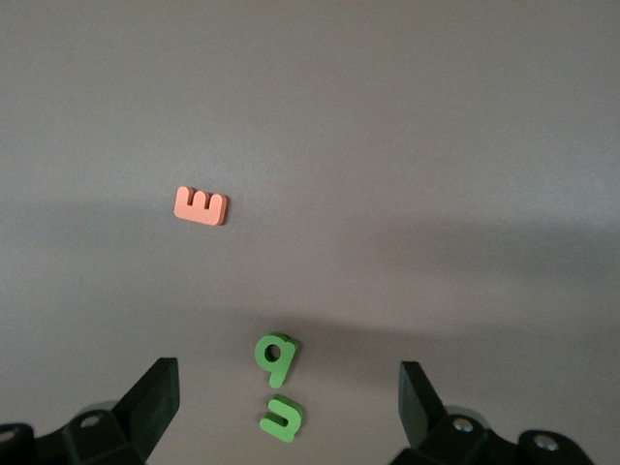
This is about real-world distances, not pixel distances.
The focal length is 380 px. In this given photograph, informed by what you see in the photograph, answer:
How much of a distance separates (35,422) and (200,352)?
0.470 feet

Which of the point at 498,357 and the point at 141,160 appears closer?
the point at 498,357

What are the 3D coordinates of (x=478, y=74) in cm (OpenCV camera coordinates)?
(9.7, -9.6, 21.9)

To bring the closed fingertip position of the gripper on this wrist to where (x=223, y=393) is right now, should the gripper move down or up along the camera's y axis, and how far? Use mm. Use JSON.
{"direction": "down", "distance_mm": 45}

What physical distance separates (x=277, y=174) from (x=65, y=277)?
0.557 ft

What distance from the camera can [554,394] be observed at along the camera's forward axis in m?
0.225

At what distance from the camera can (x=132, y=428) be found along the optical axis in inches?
4.44

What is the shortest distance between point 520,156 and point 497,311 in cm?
9.3

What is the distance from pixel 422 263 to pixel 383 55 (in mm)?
129

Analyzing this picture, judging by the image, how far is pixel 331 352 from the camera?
242 millimetres

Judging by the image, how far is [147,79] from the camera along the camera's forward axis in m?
0.247

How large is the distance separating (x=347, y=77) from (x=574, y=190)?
0.491 ft

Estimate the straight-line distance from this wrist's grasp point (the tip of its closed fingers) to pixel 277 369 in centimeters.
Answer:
8.0

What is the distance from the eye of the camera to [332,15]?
228 mm

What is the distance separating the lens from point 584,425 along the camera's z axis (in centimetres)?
22.4

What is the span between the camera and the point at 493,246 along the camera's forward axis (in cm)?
22.4

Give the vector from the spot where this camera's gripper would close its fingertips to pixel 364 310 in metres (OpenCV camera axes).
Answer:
(0.043, -0.016, 0.073)

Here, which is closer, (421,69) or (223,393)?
(421,69)

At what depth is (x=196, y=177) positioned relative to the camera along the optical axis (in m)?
0.247

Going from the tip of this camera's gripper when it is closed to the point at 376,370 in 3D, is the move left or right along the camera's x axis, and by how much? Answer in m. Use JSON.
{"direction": "right", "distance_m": 0.051}

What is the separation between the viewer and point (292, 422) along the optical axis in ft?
0.790

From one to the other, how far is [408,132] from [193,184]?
0.141 meters

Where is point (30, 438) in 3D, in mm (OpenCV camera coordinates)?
(-75, 53, 99)

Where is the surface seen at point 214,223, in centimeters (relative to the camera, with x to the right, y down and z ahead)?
(-6.3, -0.8, 23.9)
